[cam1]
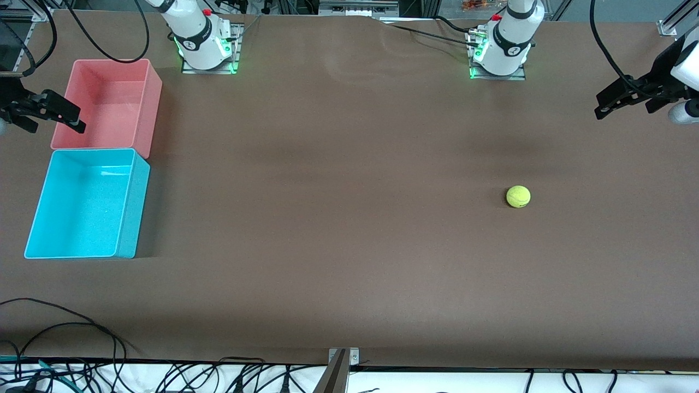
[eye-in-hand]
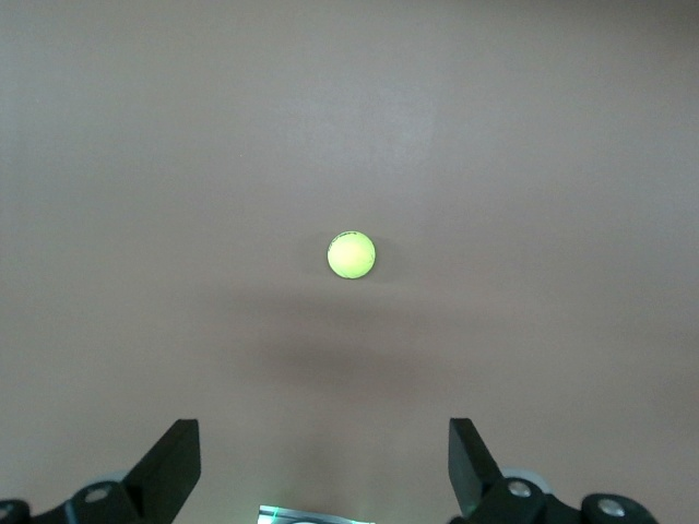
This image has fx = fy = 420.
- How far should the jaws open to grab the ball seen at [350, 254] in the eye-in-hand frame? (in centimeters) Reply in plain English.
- Side to side, the width of the ball seen at [350, 254] in the eye-in-hand frame is about 6.8 centimetres.
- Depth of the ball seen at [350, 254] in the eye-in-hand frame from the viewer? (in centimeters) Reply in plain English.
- Relative to the camera, the ball seen at [350, 254] in the eye-in-hand frame sits at a depth of 58.9 centimetres.
